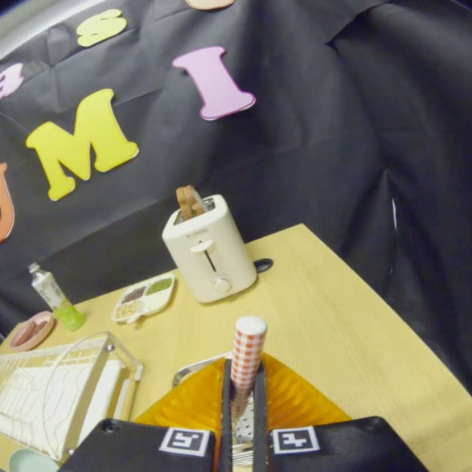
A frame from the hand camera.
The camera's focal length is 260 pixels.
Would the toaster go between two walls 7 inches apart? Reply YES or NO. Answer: YES
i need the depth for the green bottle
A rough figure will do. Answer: It's about 19 inches away.
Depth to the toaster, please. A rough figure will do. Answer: About 16 inches from the camera.
